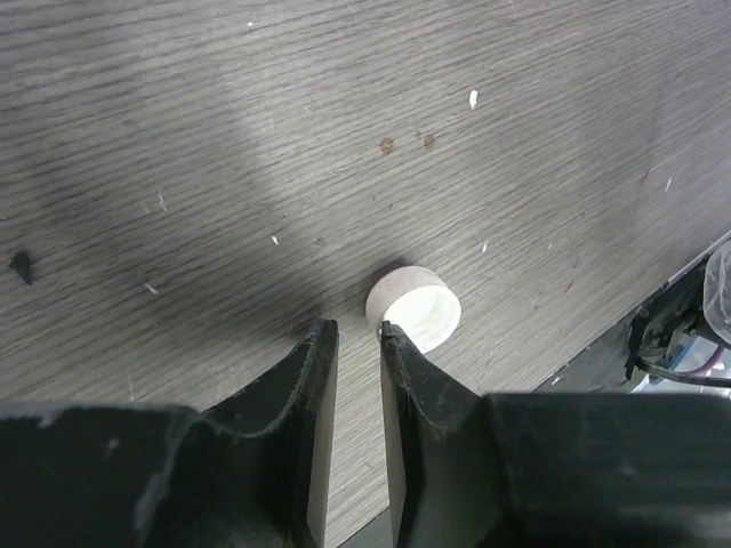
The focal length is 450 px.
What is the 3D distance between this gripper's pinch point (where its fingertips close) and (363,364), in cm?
2.9

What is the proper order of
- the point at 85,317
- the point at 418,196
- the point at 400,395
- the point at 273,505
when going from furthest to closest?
the point at 418,196 > the point at 85,317 > the point at 400,395 > the point at 273,505

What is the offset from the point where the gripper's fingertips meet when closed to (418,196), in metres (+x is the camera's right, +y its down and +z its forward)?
(0.021, -0.045, 0.003)

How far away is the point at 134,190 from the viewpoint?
0.101 m

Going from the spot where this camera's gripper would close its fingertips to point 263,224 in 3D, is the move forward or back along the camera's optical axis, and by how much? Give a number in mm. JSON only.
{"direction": "back", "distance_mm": 26}

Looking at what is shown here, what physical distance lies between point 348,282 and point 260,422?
0.283 ft

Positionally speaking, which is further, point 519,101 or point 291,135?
point 519,101

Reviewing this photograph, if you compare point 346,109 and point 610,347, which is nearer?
point 346,109

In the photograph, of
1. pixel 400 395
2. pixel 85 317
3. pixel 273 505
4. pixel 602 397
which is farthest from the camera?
pixel 85 317

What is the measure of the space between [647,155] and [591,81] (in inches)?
3.14

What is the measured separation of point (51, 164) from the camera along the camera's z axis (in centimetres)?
9.0

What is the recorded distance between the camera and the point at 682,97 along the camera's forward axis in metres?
0.230

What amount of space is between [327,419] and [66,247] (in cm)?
7.3

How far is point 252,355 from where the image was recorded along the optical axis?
0.140 m

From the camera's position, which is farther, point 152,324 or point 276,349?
point 276,349

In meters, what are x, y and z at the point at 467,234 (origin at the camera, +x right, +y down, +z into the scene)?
(0.040, -0.016, 0.176)

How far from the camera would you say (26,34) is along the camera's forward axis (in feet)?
0.263

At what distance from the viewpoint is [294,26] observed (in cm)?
10.6

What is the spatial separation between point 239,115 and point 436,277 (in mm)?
85

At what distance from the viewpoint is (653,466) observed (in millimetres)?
31

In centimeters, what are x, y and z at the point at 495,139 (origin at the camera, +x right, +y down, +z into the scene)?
(4.7, -5.0, 16.2)

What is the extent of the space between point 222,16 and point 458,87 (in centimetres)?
7.6

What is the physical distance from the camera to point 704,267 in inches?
14.29

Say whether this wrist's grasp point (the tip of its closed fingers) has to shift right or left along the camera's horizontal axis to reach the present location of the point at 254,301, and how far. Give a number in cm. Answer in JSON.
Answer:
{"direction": "left", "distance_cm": 3.0}

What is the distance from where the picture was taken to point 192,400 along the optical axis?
13.4 centimetres

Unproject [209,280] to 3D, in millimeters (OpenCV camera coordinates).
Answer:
(-42, 1, 121)

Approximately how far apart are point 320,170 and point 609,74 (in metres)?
0.140
